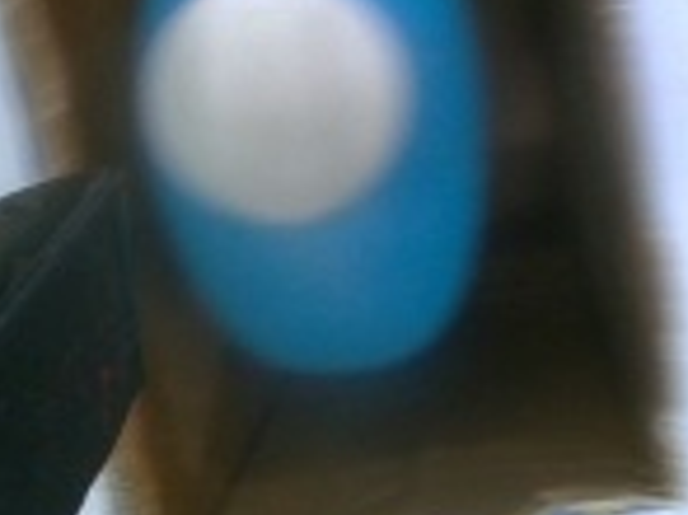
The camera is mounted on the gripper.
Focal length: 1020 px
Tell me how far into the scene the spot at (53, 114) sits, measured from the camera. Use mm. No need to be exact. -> Roughly 184 millimeters.
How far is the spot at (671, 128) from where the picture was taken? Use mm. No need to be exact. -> Roughly 311 millimeters.
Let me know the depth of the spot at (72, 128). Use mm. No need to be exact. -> Roughly 188 millimeters.
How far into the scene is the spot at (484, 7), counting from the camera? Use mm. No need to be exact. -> Roughly 307 millimeters.
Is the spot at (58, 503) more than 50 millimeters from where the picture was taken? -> Yep.
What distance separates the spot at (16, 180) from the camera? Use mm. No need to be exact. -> Roughly 357 millimeters.
